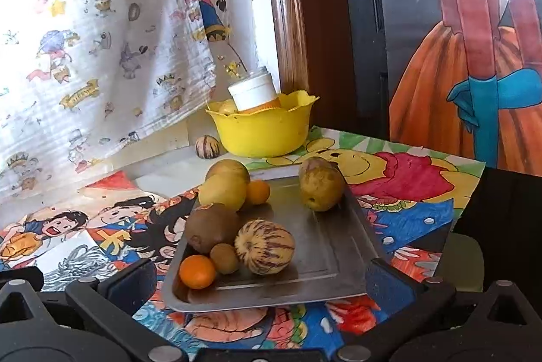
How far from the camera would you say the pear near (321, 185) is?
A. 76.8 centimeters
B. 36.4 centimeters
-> B
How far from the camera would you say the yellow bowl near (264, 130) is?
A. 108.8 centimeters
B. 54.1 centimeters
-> B
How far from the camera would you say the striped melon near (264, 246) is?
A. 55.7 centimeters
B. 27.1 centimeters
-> B
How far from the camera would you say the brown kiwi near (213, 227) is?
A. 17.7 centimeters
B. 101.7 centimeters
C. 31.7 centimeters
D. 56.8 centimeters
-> C
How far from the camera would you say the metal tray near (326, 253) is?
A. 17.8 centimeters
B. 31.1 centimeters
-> B
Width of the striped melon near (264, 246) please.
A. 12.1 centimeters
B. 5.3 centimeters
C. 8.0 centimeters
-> B
